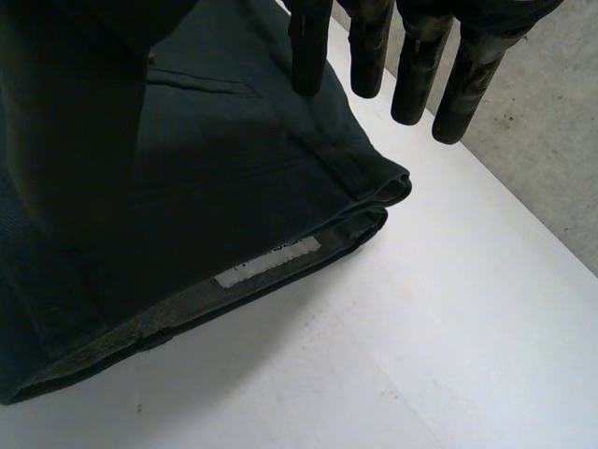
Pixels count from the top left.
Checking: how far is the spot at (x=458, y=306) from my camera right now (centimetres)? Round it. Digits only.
25
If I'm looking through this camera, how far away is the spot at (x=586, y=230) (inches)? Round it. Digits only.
22
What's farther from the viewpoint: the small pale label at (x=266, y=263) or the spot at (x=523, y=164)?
spot at (x=523, y=164)
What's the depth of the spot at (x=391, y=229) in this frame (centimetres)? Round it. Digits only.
27
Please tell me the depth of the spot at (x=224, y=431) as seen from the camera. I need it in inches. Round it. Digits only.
5
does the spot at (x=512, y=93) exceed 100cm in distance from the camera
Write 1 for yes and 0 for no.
0
